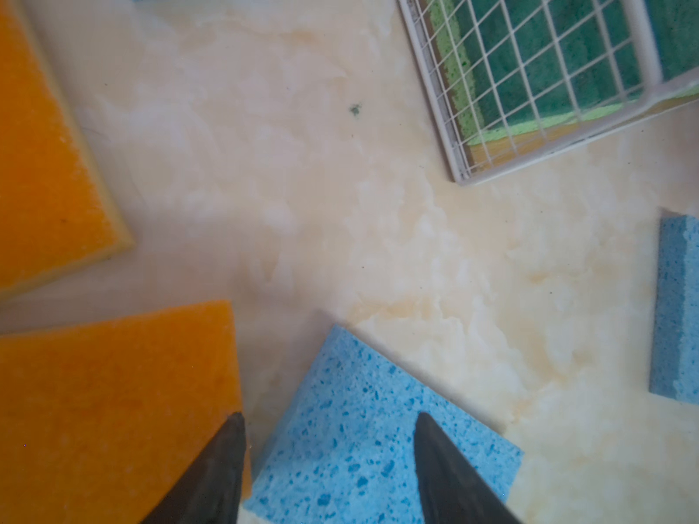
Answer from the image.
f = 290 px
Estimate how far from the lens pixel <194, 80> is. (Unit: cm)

Approx. 12.3 centimetres.

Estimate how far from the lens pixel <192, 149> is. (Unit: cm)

Approx. 12.1 centimetres.

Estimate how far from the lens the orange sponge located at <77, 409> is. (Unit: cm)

Approx. 8.8 centimetres.

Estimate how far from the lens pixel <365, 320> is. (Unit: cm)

Approx. 14.6 centimetres.

